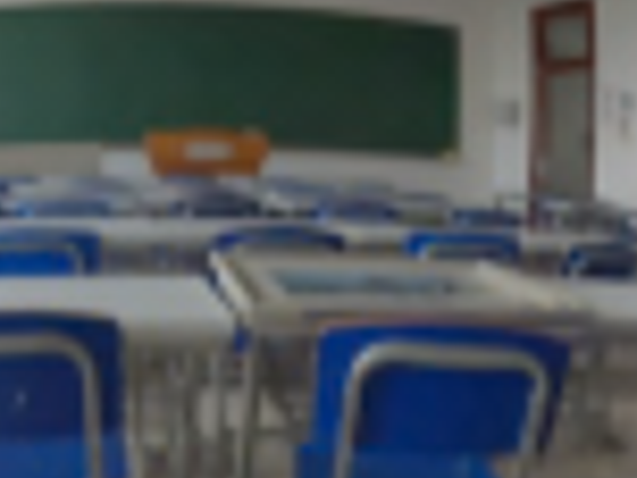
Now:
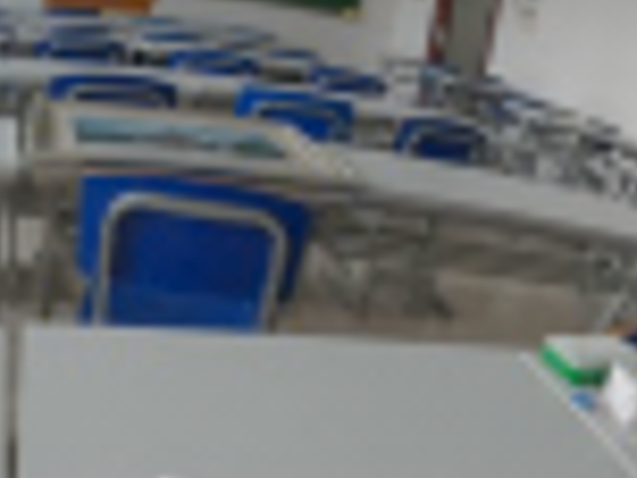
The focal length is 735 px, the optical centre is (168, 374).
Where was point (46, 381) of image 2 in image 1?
out of view
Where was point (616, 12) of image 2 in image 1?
out of view
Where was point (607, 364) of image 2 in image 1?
out of view
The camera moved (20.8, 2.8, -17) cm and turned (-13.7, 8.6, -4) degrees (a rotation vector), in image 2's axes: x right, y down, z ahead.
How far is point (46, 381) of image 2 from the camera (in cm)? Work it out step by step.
In image 1: out of view, so can't triangulate
Depth ≈ 64.8 cm
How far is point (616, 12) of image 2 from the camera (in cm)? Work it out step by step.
In image 1: out of view, so can't triangulate
Depth ≈ 413.3 cm
